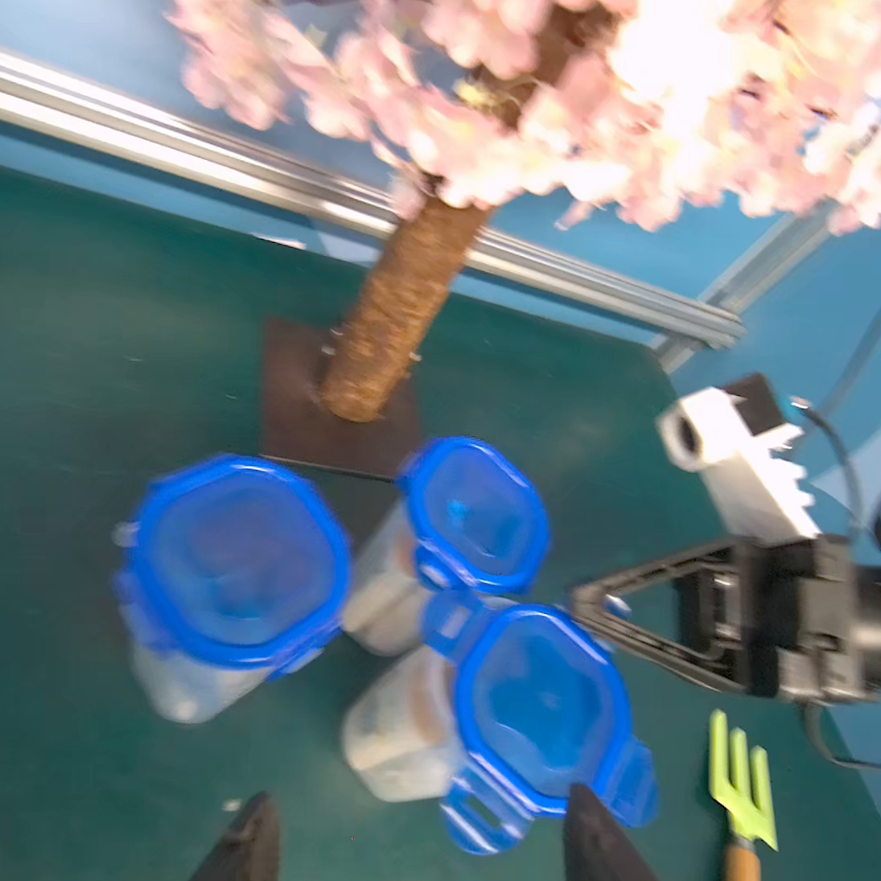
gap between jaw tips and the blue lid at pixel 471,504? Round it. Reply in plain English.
Distance from the fingertips to the blue lid at pixel 471,504: 20 cm.
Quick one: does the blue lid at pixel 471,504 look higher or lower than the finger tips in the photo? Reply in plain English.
In the photo, the blue lid at pixel 471,504 appears higher than the finger tips.
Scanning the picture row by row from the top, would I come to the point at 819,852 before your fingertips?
No.
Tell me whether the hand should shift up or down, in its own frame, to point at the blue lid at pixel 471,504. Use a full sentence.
Go down.
